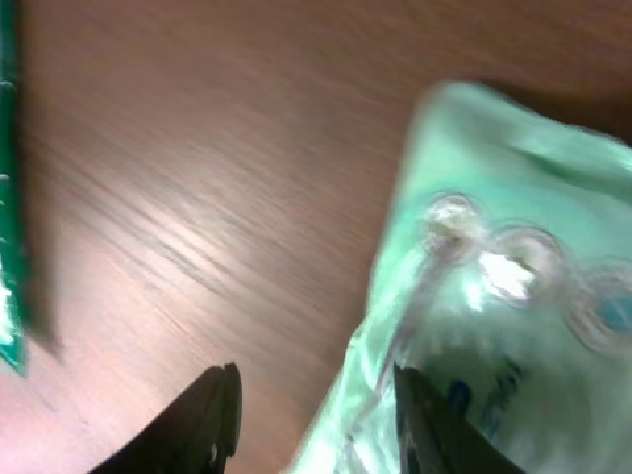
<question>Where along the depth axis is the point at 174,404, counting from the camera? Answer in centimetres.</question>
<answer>7.4 cm from the camera.</answer>
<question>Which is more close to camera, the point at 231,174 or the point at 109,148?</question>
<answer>The point at 231,174 is nearer.</answer>
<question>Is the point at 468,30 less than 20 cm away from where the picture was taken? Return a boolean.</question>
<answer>True</answer>
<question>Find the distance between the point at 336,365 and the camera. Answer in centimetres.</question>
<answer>Estimated at 13.2 cm.</answer>
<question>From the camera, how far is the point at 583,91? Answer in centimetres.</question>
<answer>I'd estimate 8.8 cm.</answer>
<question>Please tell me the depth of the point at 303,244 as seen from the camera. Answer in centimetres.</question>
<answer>The camera is 13.0 cm from the point at 303,244.</answer>
